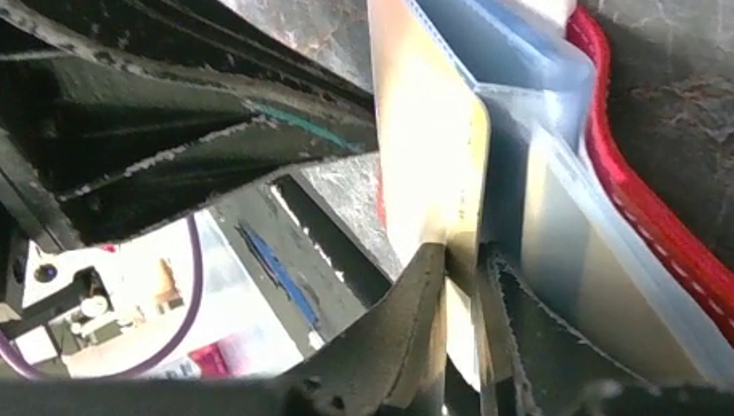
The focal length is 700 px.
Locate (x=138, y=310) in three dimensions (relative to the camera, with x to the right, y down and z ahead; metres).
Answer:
(-0.454, 0.206, 1.496)

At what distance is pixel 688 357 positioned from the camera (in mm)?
85

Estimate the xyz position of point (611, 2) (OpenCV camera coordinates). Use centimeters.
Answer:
(3.8, -3.2, 10.3)

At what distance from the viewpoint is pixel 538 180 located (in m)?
0.103

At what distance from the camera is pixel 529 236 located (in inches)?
4.42

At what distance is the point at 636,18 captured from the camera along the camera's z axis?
0.325 feet

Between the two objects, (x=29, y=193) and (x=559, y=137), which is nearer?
(x=559, y=137)

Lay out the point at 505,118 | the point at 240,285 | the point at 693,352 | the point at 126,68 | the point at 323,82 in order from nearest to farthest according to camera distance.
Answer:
the point at 693,352 < the point at 505,118 < the point at 126,68 < the point at 323,82 < the point at 240,285

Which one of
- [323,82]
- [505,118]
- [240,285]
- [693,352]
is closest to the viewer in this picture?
[693,352]

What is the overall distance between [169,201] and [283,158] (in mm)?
30

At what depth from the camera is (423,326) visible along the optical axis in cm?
10.1

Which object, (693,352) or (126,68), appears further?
(126,68)

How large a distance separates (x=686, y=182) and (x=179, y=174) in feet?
0.420

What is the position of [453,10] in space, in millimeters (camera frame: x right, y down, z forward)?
(15, -34, 118)

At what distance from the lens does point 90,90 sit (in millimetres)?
157

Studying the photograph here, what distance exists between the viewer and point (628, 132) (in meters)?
0.110

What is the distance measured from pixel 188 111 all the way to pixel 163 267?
3.054 ft

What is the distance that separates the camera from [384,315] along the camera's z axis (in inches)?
4.00

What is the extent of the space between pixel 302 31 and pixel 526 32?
13.3 centimetres

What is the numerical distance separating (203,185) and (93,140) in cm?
3.0

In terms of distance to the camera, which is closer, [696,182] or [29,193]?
[696,182]

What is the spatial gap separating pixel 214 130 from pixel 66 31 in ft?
0.157

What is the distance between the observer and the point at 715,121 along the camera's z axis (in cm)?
9.3
